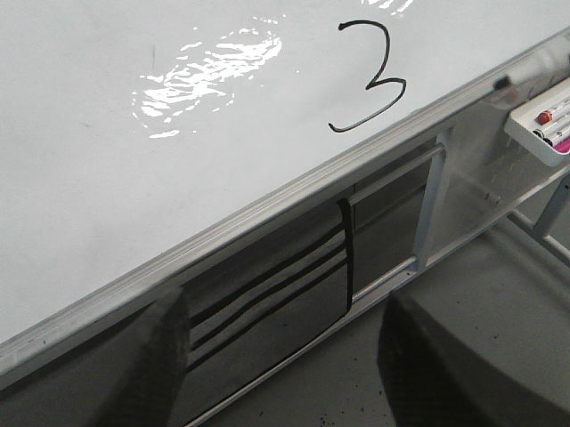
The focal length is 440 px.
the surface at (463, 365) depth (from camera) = 3.2 inches
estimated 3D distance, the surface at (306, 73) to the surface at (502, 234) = 43.9 inches
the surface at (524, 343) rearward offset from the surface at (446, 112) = 26.6 inches
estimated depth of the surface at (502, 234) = 49.4 inches
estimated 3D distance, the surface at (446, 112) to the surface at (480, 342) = 34.7 inches
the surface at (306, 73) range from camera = 13.3 inches
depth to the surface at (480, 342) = 42.7 inches
